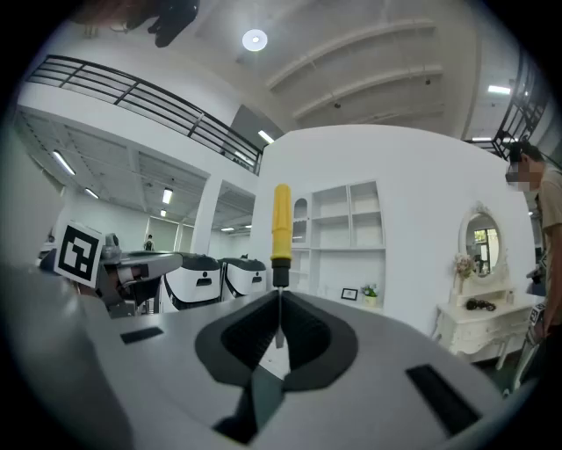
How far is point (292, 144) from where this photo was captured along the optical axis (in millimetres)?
2266

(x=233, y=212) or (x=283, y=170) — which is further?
(x=233, y=212)

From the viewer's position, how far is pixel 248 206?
3.685m

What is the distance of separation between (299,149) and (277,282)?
244.2 cm

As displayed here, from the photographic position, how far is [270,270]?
192.6cm

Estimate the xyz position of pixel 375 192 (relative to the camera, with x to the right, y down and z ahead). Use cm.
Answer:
(98.5, -36.1, 123.2)

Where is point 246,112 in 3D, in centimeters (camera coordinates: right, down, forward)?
(-110.7, -334.8, 310.5)

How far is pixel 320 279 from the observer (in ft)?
4.655

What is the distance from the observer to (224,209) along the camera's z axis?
4243mm

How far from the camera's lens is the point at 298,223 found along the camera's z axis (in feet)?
4.856

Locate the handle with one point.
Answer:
[281, 220]

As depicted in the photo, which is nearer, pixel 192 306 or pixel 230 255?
pixel 192 306

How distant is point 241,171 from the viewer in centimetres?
238.7

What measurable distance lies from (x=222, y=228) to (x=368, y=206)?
6.052 metres

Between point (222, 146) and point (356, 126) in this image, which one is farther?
point (222, 146)

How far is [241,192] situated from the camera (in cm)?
255.2

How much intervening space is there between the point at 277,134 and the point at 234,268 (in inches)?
172.92

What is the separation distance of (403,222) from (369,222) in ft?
1.112
